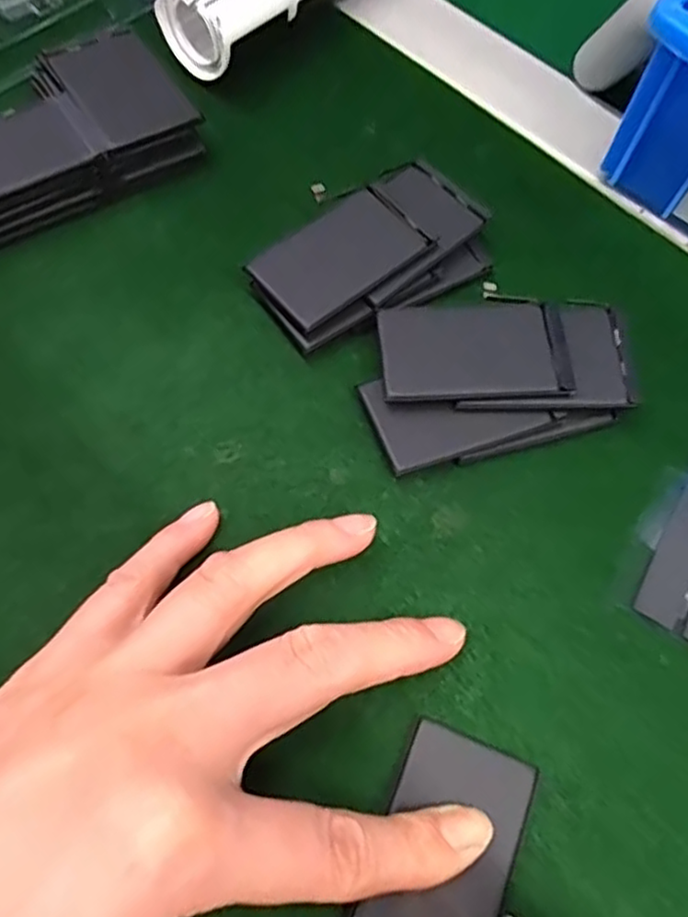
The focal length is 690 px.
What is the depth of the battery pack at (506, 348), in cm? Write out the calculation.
Endpoints: (379, 351), (626, 358)
Physical size ~ 7.8 cm
Apparent size = sqrt((626 - 379)**2 + (358 - 351)**2) = 247 px
Distance = focal length * physical size / apparent size = 690 * 7.8 / 247 = 21.8 cm
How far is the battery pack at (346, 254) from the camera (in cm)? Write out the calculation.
Endpoints: (271, 304), (398, 215)
Physical size ~ 5.2 cm
Apparent size = sqrt((398 - 271)**2 + (304 - 215)**2) = 155 px
Distance = focal length * physical size / apparent size = 690 * 5.2 / 155 = 23.1 cm
